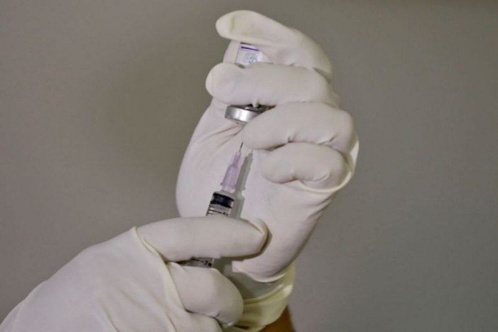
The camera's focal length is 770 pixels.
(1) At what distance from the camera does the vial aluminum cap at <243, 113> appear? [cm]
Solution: Roughly 36.4 cm from the viewpoint.
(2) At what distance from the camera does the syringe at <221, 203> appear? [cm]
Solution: Roughly 37.7 cm from the viewpoint.
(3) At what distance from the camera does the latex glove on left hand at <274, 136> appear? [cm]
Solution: Roughly 34.9 cm from the viewpoint.
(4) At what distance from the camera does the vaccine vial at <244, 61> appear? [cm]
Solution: Roughly 38.6 cm from the viewpoint.
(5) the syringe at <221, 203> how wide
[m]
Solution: I'd say 0.011 m.
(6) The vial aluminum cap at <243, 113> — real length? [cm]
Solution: That's around 2.1 cm.
